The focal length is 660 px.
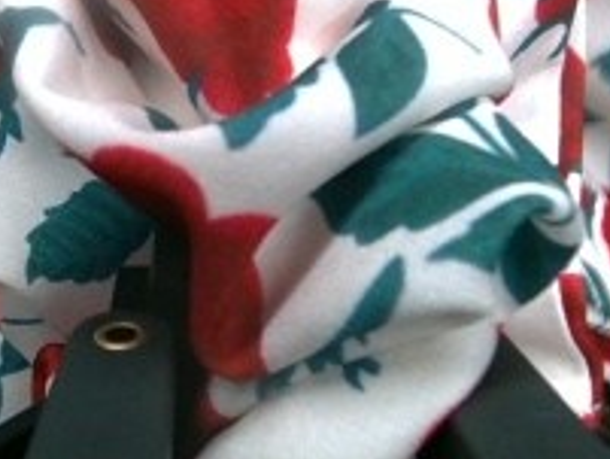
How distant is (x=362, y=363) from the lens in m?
0.070

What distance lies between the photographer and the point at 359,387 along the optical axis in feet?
0.228

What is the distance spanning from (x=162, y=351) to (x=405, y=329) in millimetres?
26

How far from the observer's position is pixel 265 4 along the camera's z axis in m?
0.078

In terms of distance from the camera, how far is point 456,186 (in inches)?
2.61

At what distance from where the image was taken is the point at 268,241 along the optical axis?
2.77 inches

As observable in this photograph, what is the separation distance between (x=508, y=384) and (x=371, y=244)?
22mm

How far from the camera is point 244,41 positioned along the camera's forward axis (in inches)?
3.11

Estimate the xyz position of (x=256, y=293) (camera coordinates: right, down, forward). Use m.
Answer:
(-0.005, 0.007, 0.071)

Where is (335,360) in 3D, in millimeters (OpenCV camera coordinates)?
(3, 13, 70)

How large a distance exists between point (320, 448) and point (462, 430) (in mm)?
14

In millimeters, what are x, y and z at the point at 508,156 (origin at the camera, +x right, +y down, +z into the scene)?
(19, -7, 68)

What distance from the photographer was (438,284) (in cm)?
6.5

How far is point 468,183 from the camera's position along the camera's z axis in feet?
0.217

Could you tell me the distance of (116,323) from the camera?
0.250 feet
